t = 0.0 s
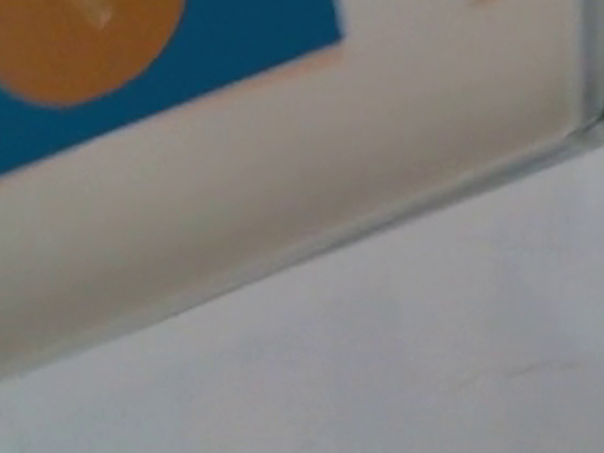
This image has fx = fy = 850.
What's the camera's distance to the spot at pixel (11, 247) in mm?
680 millimetres
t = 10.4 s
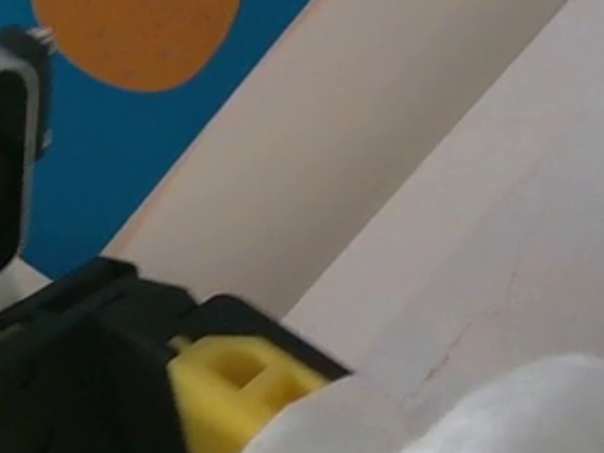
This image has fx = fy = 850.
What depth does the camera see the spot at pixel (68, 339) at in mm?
163 millimetres
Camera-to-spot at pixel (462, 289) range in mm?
510 millimetres
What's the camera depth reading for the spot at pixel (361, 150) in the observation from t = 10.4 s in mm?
720 millimetres
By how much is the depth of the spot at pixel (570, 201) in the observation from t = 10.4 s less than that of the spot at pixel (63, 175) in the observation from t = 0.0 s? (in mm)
180 millimetres
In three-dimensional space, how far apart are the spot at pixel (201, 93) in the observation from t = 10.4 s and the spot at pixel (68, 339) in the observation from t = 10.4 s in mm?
524 millimetres
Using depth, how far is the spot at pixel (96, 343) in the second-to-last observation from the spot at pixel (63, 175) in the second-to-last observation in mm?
148 millimetres
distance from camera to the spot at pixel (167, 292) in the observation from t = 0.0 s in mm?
755 millimetres
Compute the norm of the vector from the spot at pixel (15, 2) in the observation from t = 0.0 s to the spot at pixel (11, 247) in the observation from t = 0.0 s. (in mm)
190 millimetres
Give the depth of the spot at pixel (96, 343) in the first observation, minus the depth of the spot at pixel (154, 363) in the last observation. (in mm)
558 millimetres
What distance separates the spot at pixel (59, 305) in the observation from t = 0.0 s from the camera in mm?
722 millimetres
